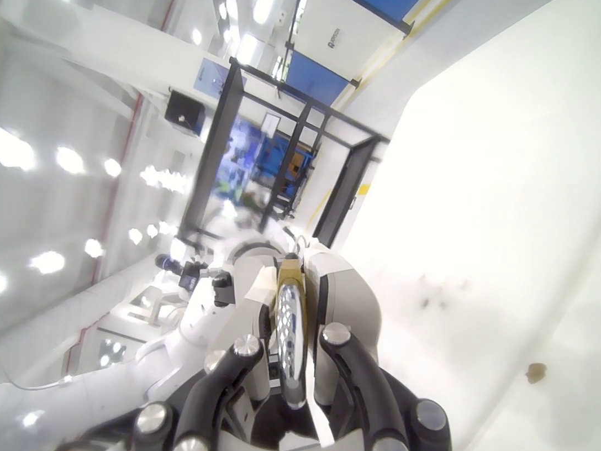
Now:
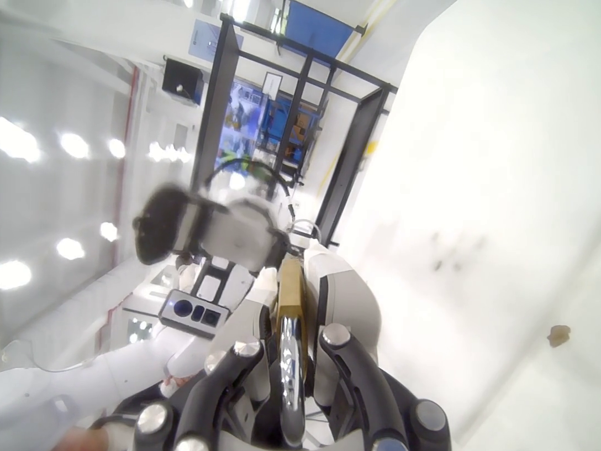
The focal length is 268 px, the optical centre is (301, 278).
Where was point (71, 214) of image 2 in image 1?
[56, 228]
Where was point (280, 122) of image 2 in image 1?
[276, 159]
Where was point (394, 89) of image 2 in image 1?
[385, 140]
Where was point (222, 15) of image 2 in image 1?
[231, 58]
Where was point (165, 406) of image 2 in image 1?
on the gripper
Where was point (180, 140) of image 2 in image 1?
[177, 166]
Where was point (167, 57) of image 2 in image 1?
[172, 88]
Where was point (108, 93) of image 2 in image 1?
[110, 115]
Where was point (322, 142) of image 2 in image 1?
[313, 180]
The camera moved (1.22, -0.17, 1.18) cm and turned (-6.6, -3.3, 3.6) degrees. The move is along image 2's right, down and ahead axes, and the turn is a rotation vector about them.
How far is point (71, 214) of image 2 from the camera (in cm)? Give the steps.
Same point in image 1: (56, 228)
Lens distortion: too large to triangulate
Estimated depth ≈ 427.7 cm
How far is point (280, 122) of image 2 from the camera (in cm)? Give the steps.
Same point in image 1: (276, 159)
Lens distortion: small
Corrected for the turn = (276, 159) rotated by (6.6, 3.3, -3.6) degrees = (282, 122)
Disparity in x = 282 - 280 = 2 px, too small to triangulate
Estimated depth ≈ 408.5 cm
